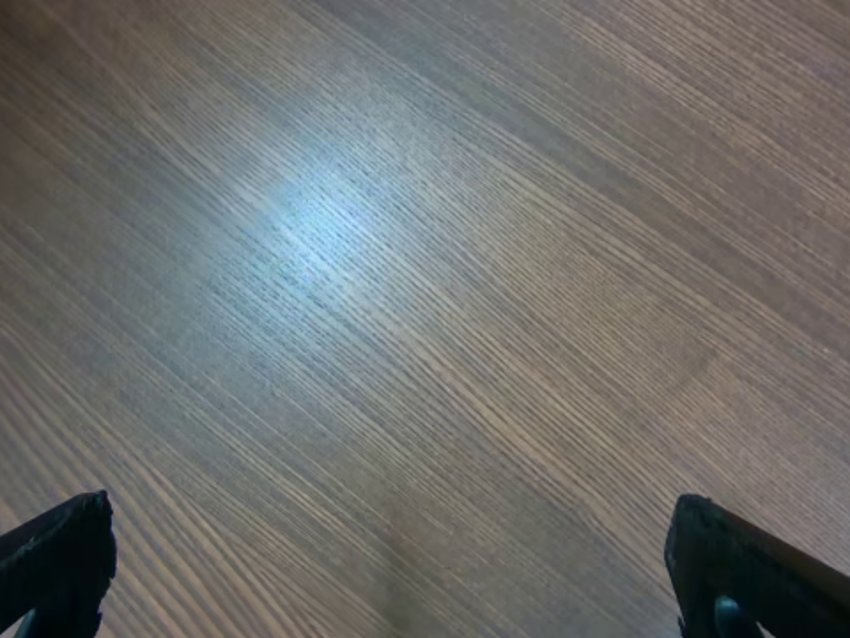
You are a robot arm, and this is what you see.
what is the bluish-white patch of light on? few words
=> on the wood-grain surface
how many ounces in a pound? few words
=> 16 ounces
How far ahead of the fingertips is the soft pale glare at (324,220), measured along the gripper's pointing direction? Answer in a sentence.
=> That'd be 0.211 meters.
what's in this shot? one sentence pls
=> A brown wood-grain surface with a bluish-white glare spot on it, and two dark gripper fingertips at the bottom corners.
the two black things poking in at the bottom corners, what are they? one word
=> Fingers
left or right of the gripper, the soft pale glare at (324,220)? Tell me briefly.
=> Left.
